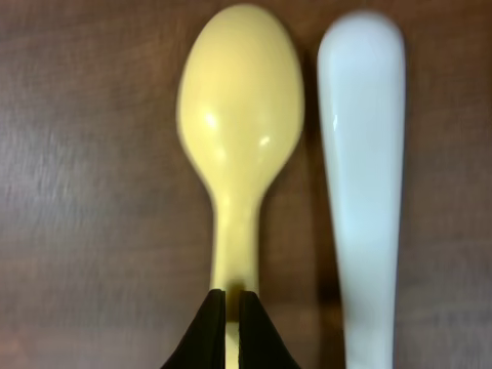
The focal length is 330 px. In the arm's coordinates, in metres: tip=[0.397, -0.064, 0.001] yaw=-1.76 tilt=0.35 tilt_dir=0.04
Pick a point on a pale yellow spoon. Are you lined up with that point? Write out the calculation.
Pale yellow spoon: pixel (240, 97)
Going straight down, the gripper lands at: (233, 291)
Gap right in the image ≈ 0.003 m
Gap up in the image ≈ 0.058 m
Image right, in the arm's axes = (cos(yaw), sin(yaw)) = (cos(-1.76), sin(-1.76)) = (-0.188, -0.982)
Image up, in the arm's axes = (-sin(yaw), cos(yaw)) = (0.982, -0.188)
Move = gap right · image right + gap up · image up = 0.003 · (-0.188, -0.982) + 0.058 · (0.982, -0.188) = (0.056, -0.014) m
Goal = tip + move = (0.397, -0.064) + (0.056, -0.014) = (0.453, -0.078) m
Distance to move = √(0.056² + (-0.014)²) = 0.058 m
Lined up (within 0.02 m)? 0.058 ≥ 0.02, so no
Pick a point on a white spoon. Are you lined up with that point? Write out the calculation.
White spoon: pixel (361, 50)
Going straight down, the gripper lands at: (233, 291)
Gap right in the image ≈ 0.034 m
Gap up in the image ≈ 0.070 m
Image right, in the arm's axes = (cos(yaw), sin(yaw)) = (cos(-1.76), sin(-1.76)) = (-0.188, -0.982)
Image up, in the arm's axes = (-sin(yaw), cos(yaw)) = (0.982, -0.188)
Move = gap right · image right + gap up · image up = 0.034 · (-0.188, -0.982) + 0.070 · (0.982, -0.188) = (0.062, -0.047) m
Goal = tip + move = (0.397, -0.064) + (0.062, -0.047) = (0.459, -0.111) m
Distance to move = √(0.062² + (-0.047)²) = 0.078 m
Lined up (within 0.02 m)? 0.078 ≥ 0.02, so no
